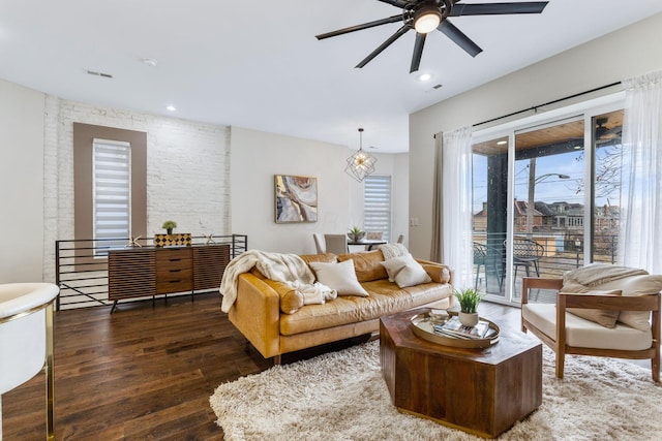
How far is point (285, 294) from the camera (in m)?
2.365
